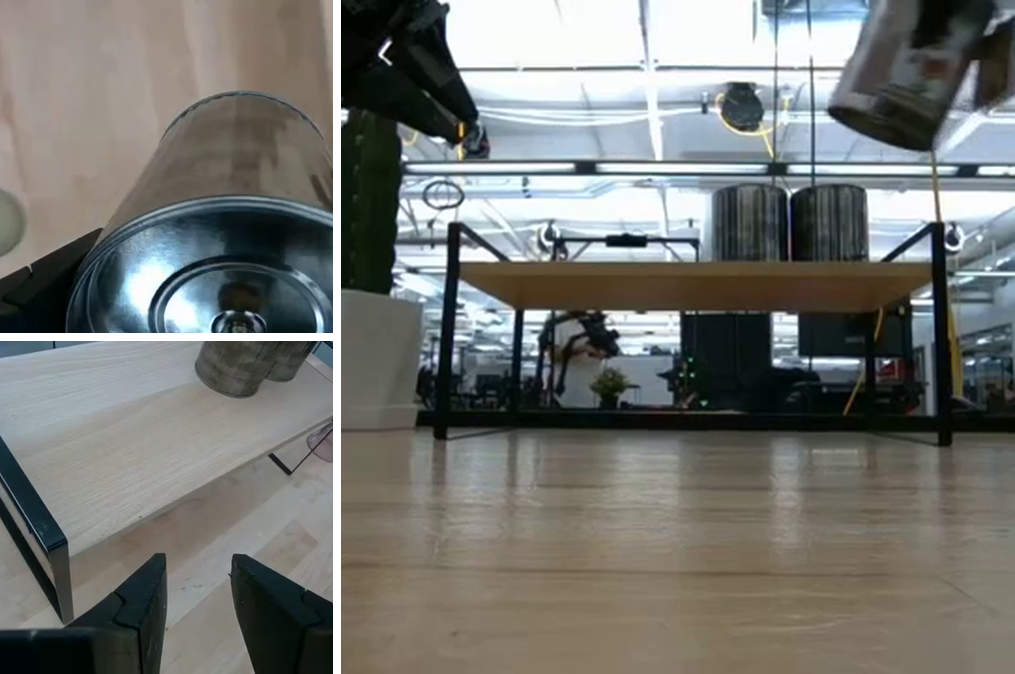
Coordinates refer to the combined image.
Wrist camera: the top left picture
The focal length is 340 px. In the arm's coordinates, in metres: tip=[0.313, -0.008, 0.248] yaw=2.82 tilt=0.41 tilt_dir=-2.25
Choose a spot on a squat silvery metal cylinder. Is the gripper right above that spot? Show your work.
Squat silvery metal cylinder: pixel (247, 251)
Spot straight below the gripper: (235, 236)
Gap right in the picture ≈ -0.006 m (as if seen from straight overhead; perspective puts the point's pixel right of the landing spot)
Gap up in the picture ≈ 0.002 m
Picture right, in the arm's axes = (cos(yaw), sin(yaw)) = (cos(2.82), sin(2.82)) = (-0.949, 0.316)
Picture up, in the arm's axes = (-sin(yaw), cos(yaw)) = (-0.316, -0.949)
Move = gap right * picture right + gap up * picture up = -0.006 * (-0.949, 0.316) + 0.002 * (-0.316, -0.949) = (0.005, -0.004) m
New position = tip + move = (0.313, -0.008) + (0.005, -0.004) = (0.318, -0.012) m
Length of the move = sqrt(0.005^2 + (-0.004)^2) = 0.006 m
Lined up (within 0.02 m)? 0.006 < 0.02, so yes
